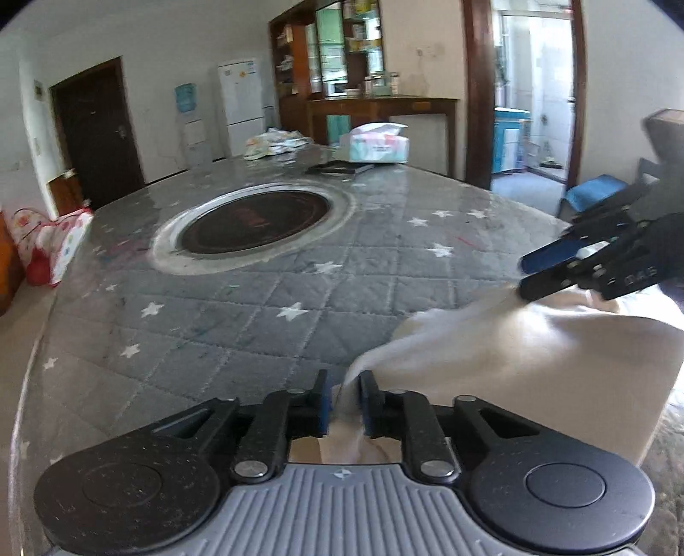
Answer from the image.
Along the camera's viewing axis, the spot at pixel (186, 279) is 317 millimetres out.
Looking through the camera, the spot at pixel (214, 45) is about 2860 millimetres away.
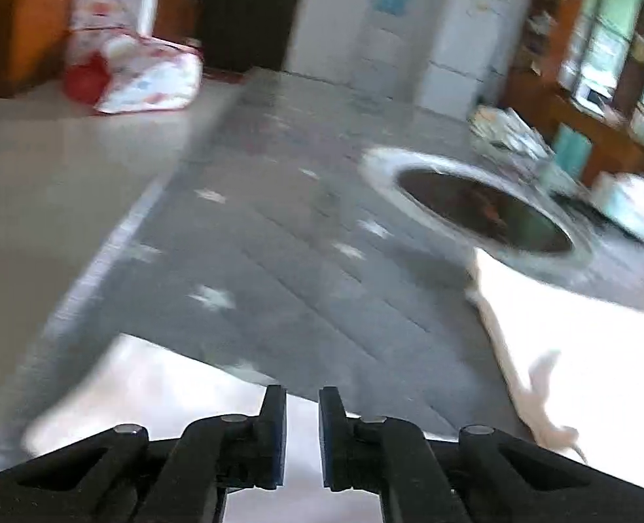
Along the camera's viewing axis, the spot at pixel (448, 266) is 392 millimetres out.
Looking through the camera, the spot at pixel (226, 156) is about 489 millimetres away.
